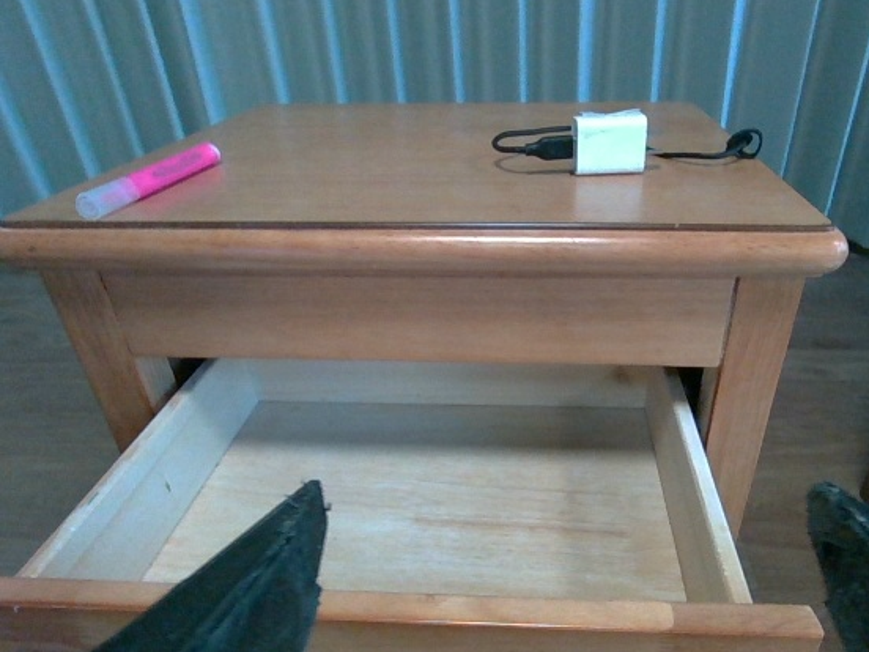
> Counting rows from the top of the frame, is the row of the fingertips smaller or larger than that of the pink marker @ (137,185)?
larger
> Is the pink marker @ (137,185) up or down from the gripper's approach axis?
down
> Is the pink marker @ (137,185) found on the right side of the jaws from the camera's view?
no
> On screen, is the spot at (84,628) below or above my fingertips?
below
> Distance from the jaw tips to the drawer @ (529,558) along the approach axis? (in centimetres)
20.1 cm
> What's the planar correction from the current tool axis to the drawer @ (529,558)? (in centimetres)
0.7 cm to the right and 23.6 cm down
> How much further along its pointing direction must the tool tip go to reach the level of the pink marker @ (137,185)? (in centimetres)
31.4 cm
